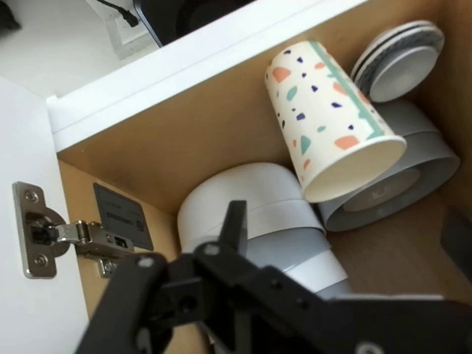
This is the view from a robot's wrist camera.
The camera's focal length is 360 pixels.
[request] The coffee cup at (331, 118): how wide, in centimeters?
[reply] 7.0 cm
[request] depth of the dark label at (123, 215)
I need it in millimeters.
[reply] 358 mm
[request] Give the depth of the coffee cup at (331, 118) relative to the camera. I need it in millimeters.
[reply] 255 mm
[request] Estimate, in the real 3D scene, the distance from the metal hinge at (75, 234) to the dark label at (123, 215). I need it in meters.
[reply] 0.106 m
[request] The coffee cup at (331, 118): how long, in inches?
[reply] 5.0 in
